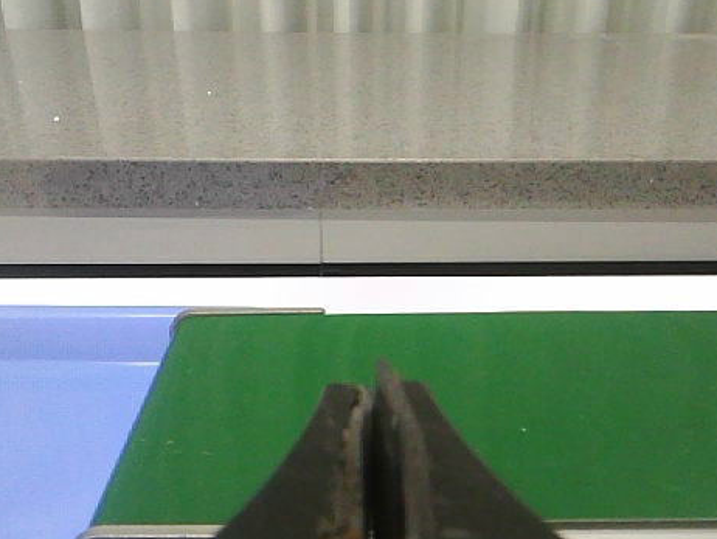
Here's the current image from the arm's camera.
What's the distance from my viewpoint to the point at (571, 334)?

379 mm.

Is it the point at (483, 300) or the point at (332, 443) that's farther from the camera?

The point at (483, 300).

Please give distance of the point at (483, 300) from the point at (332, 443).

464 mm.

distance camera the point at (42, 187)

565 mm.

